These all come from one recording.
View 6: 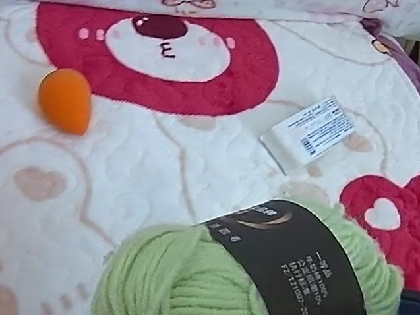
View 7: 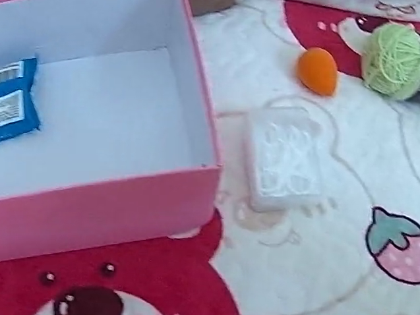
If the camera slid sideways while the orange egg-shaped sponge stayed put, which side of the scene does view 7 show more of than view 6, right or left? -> Left.
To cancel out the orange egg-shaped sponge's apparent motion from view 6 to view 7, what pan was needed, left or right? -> Right.
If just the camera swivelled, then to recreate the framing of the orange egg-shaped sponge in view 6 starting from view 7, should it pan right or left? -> Right.
